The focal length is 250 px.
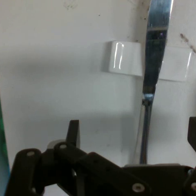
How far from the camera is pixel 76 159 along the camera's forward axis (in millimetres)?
121

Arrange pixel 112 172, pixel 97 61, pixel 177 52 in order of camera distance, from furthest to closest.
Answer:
pixel 97 61
pixel 177 52
pixel 112 172

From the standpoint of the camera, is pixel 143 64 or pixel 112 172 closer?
pixel 112 172

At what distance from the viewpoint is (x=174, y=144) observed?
25.3 cm

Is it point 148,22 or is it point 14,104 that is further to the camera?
point 14,104

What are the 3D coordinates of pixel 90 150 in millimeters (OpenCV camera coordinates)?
(-8, 57, 265)

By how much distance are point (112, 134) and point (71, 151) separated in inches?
5.23

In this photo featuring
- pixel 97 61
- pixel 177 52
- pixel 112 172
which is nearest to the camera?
pixel 112 172

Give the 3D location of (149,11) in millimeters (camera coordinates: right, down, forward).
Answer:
(48, -80, 231)

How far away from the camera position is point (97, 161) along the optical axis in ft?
0.378

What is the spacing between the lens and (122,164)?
0.864 ft

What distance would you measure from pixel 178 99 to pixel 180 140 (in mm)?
42

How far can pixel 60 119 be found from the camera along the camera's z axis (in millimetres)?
264

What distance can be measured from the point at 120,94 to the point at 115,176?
0.155m

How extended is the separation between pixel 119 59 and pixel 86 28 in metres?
0.048

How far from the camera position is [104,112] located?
25.7 centimetres

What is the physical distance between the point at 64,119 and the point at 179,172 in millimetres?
167

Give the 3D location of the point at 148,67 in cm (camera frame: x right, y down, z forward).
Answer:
(4.7, -2.8, 23.1)

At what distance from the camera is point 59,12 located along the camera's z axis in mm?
248

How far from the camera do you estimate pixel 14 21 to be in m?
0.255

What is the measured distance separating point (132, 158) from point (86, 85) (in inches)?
3.55

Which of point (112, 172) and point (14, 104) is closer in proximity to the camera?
point (112, 172)

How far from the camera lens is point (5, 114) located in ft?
0.886
